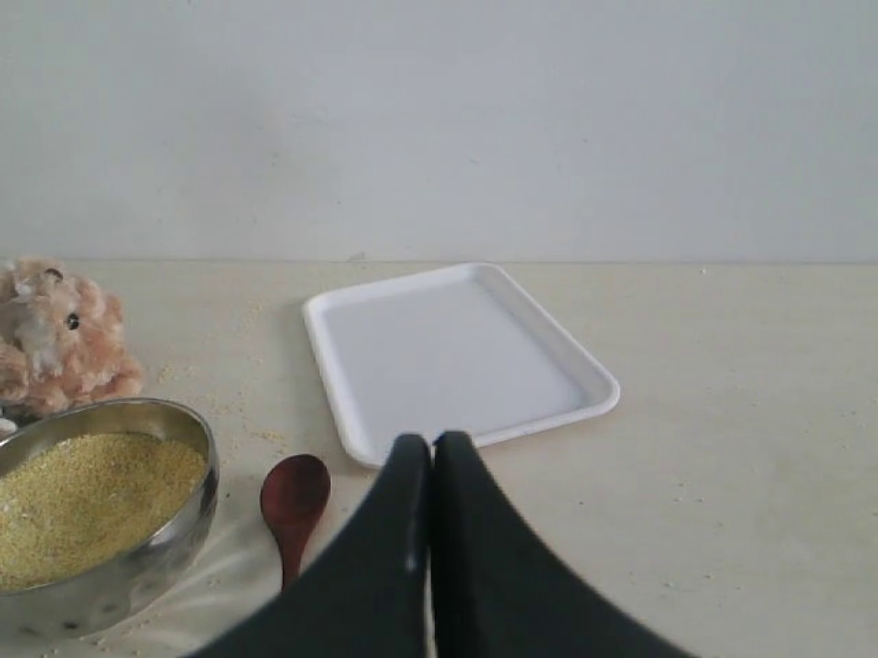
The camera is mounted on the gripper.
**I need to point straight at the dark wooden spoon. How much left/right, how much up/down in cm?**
Left: 8.1 cm, then down: 17.7 cm.

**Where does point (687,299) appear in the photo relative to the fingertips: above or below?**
Above.

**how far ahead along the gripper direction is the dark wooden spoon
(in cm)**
23.7 cm.

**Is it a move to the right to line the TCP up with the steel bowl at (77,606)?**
No.

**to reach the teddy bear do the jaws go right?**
No.

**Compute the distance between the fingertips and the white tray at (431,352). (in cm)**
42.9 cm.

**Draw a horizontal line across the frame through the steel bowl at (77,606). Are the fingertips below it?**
No.

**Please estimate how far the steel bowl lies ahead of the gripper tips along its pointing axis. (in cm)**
13.2 cm.

